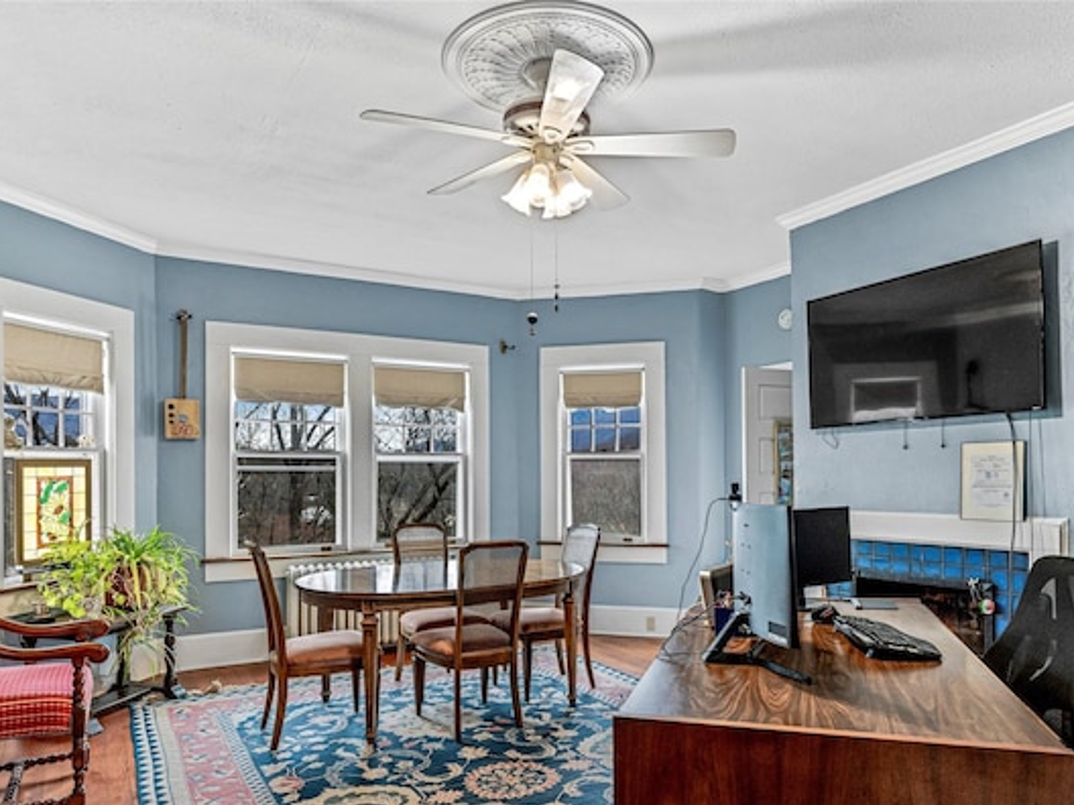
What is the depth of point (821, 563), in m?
2.791
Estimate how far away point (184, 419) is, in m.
4.758
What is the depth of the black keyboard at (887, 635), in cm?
214.7
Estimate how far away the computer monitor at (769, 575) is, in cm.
194.0
